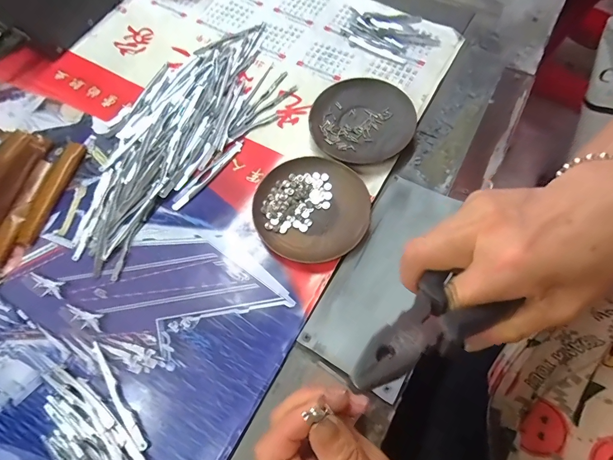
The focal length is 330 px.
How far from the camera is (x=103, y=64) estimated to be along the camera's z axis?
44.4cm

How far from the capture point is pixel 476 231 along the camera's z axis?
0.185m

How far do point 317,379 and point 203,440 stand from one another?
105 mm

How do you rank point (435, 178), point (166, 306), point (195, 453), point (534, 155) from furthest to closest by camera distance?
point (534, 155) → point (435, 178) → point (166, 306) → point (195, 453)

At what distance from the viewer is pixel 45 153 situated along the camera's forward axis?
386 millimetres

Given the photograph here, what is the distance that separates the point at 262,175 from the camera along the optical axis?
36.9 centimetres

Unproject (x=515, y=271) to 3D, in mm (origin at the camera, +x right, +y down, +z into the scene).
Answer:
(107, 21, 171)

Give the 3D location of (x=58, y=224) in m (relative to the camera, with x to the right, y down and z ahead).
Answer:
(-0.266, -0.006, 0.358)

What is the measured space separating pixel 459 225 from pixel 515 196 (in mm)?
39

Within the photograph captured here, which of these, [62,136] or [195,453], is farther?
[62,136]

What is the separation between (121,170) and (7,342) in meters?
0.195

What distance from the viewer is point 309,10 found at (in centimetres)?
47.2

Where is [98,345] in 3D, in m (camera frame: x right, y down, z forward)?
(-0.192, 0.107, 0.309)

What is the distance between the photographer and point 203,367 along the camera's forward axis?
29.6 cm

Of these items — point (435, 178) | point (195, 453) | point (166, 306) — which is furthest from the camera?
point (435, 178)

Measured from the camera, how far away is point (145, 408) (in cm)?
28.7

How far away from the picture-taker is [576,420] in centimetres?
25.9

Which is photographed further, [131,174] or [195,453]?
[131,174]

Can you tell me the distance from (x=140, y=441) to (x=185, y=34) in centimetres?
48.5

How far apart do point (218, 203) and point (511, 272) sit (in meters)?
0.278

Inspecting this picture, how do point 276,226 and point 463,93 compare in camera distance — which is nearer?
point 276,226

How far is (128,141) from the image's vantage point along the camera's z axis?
380mm
